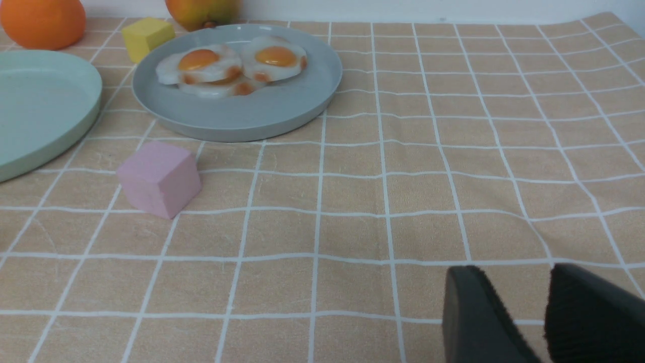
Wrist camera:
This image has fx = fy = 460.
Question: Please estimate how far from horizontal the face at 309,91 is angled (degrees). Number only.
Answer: 2

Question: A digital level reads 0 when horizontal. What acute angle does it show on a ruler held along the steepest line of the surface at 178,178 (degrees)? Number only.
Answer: 88

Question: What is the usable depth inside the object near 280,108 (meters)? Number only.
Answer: 0.017

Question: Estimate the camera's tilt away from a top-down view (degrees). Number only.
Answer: 48

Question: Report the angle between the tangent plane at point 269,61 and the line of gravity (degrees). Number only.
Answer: 85

